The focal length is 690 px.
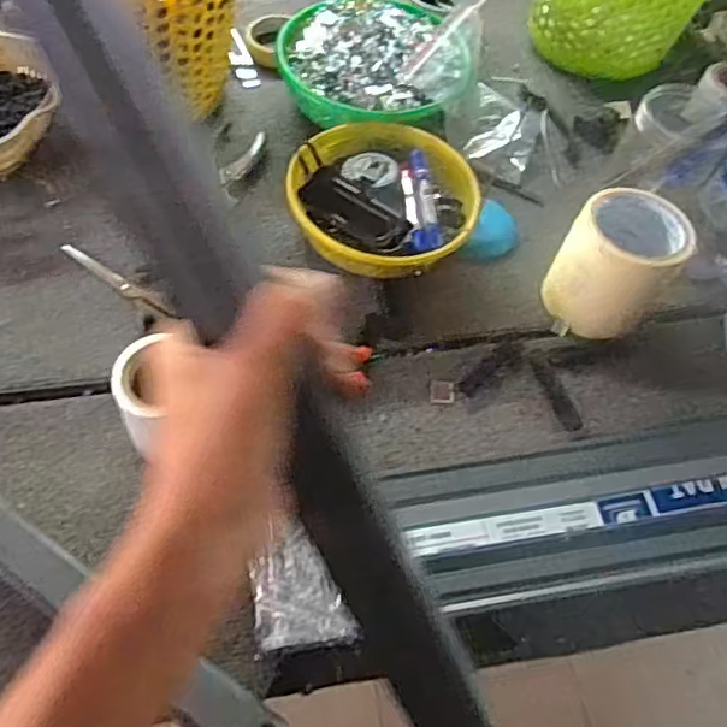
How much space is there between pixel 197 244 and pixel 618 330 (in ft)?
1.69

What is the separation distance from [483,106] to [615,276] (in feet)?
1.09

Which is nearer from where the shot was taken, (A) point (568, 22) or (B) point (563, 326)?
(B) point (563, 326)

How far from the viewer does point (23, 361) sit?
24.63 inches

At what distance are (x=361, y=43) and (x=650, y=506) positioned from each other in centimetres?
55.2

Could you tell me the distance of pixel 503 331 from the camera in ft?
2.33

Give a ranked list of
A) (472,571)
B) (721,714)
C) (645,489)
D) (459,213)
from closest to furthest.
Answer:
1. (472,571)
2. (645,489)
3. (459,213)
4. (721,714)

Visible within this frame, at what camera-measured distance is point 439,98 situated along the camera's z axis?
0.76 meters

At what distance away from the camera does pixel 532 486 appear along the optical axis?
634mm

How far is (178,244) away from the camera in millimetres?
264

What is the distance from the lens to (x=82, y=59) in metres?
0.22

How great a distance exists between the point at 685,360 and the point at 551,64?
418 millimetres

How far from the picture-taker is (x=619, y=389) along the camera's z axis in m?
0.69

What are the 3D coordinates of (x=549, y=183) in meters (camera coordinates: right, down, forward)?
(0.214, -0.215, 0.816)

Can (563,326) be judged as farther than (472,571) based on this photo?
Yes

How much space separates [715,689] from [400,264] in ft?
4.40

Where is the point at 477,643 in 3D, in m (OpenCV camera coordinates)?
(0.080, 0.201, 0.570)

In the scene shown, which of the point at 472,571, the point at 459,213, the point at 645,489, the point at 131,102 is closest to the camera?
the point at 131,102

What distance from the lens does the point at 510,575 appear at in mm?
580

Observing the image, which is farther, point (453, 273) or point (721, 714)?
point (721, 714)

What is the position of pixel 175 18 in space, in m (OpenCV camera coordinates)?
(-0.189, -0.348, 0.636)

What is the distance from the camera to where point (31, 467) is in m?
0.58

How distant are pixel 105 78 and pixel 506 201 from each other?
0.62 meters
